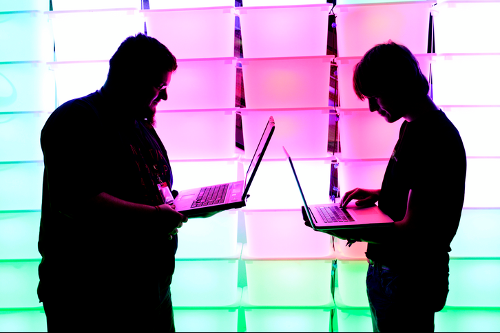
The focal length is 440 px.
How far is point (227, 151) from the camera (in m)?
1.873
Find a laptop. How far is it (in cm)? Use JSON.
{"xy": [341, 215], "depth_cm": 138.1}
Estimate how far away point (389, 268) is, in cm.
128.7
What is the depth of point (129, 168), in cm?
123.5
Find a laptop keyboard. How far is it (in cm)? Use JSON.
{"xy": [211, 195], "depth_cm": 146.5}
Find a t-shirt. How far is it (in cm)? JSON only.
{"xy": [86, 174], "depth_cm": 113.0}
